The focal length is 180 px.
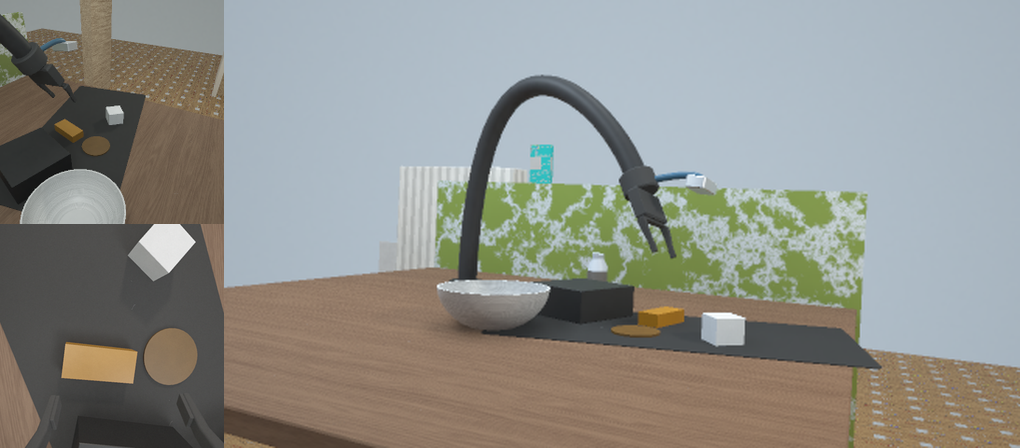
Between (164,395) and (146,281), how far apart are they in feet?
0.572

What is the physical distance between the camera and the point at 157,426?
27.8 cm

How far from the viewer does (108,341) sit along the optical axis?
26.0 cm

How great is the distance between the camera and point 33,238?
9.05 inches

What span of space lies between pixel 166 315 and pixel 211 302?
0.078m

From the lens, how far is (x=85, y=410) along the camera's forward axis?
25.9 cm

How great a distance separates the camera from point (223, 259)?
292mm

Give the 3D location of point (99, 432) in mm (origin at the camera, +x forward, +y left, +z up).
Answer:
(227, 16, -121)

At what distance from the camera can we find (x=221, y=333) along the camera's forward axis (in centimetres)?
29.7

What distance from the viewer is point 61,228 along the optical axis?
0.236 m

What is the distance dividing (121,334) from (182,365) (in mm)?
107

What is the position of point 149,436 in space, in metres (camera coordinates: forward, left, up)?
(0.245, -0.050, -0.134)

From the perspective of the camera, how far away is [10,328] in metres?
0.231

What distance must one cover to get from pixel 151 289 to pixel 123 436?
0.203m

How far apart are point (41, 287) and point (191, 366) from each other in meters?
0.247

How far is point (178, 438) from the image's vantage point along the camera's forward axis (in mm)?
256

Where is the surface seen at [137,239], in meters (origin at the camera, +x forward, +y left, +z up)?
(0.259, -0.036, 0.136)

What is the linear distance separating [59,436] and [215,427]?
249mm
